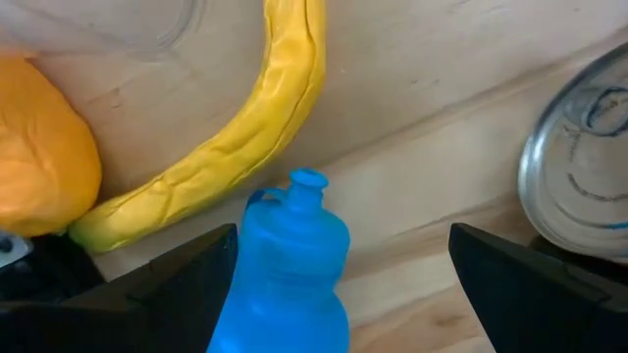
- If the orange fruit @ (39,161) got shoved away from the silver can @ (580,168), would it move to the right from the camera's view?
- no
- Which object has less sideways clearance from the picture's left border, the silver can @ (580,168) or the yellow banana @ (231,142)?
- the yellow banana
- If the left half of the photo were blacked out, could you still see the orange fruit @ (39,161)?
- no
